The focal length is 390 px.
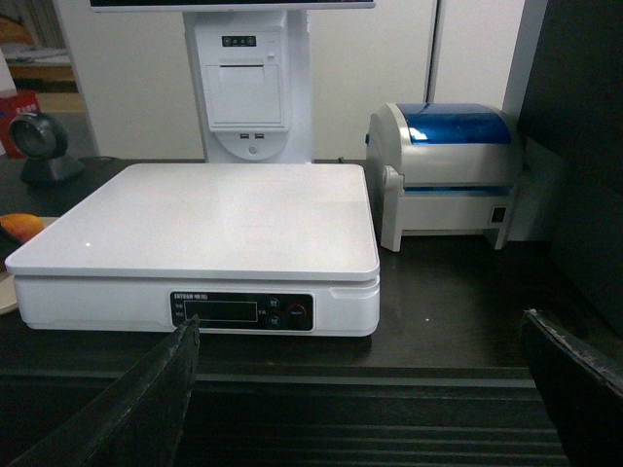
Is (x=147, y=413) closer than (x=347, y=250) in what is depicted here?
Yes

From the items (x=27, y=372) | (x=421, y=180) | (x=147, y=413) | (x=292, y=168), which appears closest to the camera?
(x=147, y=413)

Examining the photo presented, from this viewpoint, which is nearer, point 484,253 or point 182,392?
point 182,392

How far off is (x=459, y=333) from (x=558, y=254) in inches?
8.16

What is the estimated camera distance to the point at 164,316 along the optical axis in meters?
0.371

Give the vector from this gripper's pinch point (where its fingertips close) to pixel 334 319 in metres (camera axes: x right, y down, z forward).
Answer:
(0.006, 0.050, 0.268)

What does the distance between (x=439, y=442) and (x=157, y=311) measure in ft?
1.040

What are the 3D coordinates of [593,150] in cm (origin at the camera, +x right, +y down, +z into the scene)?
(24.9, -8.4, 35.4)

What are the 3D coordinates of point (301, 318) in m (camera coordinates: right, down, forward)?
(-0.016, 0.071, 0.365)

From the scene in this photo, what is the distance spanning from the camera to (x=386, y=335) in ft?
1.336

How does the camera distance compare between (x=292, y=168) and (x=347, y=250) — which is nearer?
(x=347, y=250)

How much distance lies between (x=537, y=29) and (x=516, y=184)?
175mm

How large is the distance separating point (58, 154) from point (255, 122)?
44.3cm

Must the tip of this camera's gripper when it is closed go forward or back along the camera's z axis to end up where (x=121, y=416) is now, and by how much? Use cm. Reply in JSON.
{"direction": "back", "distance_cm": 3.3}

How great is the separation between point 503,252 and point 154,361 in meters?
0.541

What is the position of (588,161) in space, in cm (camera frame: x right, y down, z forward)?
(25.2, -7.6, 36.5)

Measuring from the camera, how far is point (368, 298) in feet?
1.195

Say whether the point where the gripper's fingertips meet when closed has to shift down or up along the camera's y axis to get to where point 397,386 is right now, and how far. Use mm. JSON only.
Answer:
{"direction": "down", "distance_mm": 117}

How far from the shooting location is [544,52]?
0.432 meters

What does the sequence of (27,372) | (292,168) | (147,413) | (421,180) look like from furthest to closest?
(292,168), (421,180), (27,372), (147,413)

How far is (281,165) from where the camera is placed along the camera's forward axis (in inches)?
23.22

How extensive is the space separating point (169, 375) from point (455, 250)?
51.4cm

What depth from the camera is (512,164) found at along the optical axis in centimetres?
47.9

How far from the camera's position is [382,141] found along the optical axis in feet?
1.742

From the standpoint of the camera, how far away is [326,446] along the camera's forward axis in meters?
0.413

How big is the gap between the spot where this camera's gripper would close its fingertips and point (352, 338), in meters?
0.311

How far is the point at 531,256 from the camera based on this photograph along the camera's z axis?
0.531m
